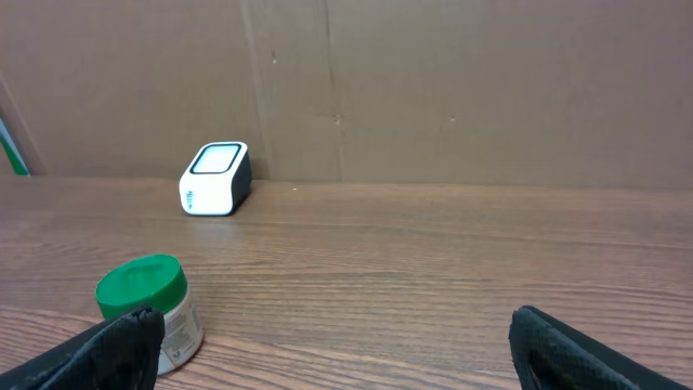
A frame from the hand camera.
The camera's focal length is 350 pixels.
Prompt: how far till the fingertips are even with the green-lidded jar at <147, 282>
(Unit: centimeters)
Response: 15.7 centimeters

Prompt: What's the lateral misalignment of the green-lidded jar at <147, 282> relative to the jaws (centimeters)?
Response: left 16.1 centimeters

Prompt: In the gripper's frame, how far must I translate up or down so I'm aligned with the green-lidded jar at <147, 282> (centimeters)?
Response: down 11.3 centimeters

